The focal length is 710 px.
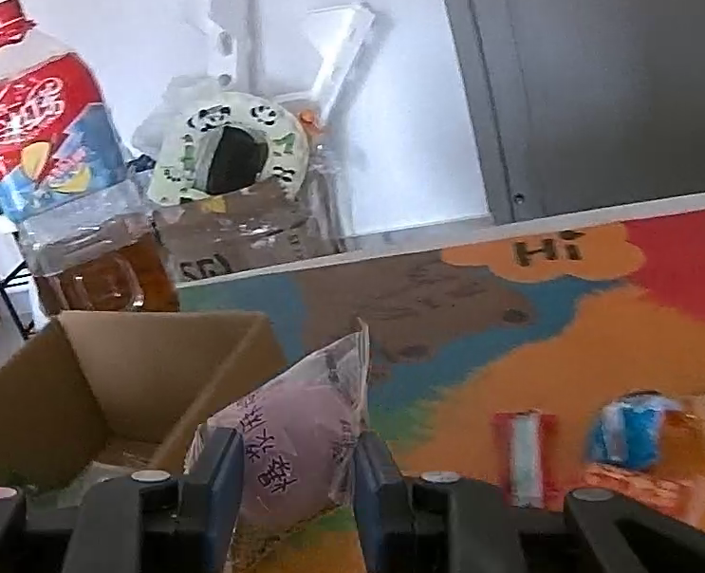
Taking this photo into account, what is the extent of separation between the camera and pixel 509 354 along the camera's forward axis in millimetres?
438

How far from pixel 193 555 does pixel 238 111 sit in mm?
1656

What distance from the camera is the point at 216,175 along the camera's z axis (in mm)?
1802

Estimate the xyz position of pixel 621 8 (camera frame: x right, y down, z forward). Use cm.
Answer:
(74.0, -74.6, 172.1)

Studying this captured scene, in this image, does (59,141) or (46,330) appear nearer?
(46,330)

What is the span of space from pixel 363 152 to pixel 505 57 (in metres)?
0.49

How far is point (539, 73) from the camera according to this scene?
6.062ft

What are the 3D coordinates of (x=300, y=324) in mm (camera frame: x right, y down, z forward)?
(-39, 29, 533)

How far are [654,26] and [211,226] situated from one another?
4.371 ft

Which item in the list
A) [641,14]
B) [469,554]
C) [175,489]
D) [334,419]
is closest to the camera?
[469,554]

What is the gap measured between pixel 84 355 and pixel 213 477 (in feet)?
1.11

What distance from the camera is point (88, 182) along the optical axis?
0.49 metres

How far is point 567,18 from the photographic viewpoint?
5.775ft

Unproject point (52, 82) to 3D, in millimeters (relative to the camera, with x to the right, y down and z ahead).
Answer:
(-213, -147, 461)

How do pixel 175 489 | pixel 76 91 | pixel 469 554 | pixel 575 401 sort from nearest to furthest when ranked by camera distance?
pixel 469 554 → pixel 175 489 → pixel 575 401 → pixel 76 91

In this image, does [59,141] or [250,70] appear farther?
[250,70]

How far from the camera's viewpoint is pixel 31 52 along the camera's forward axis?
465 mm

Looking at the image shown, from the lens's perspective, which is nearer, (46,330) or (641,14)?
(46,330)

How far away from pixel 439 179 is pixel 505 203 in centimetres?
20.8

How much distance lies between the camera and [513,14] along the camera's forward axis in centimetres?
177.6

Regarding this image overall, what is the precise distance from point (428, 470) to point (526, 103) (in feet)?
5.60

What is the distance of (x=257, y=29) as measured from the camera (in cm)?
187.7

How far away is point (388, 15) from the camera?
5.977ft
